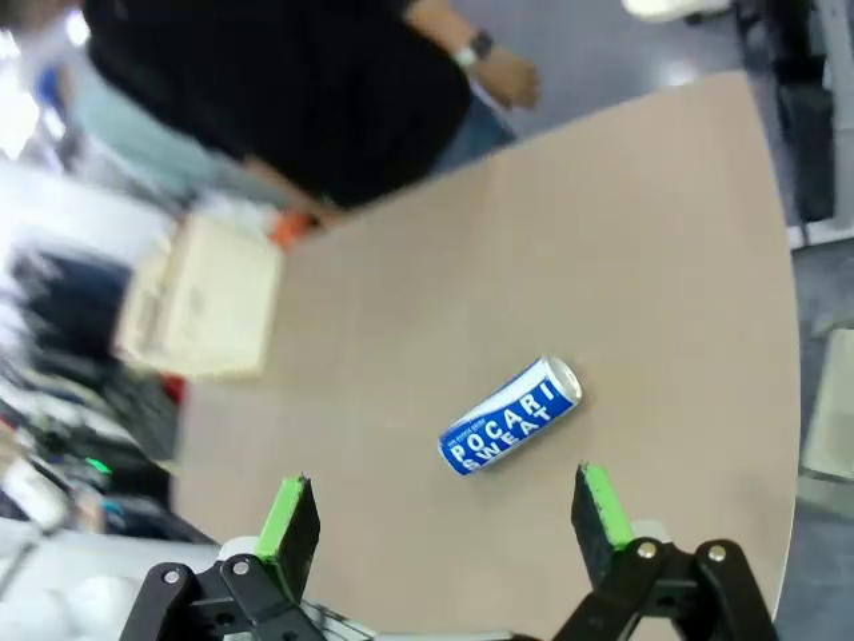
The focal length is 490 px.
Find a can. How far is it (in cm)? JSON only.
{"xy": [543, 393], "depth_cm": 37.7}
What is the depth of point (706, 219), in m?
0.353
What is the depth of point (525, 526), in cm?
40.3
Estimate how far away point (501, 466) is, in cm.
43.9
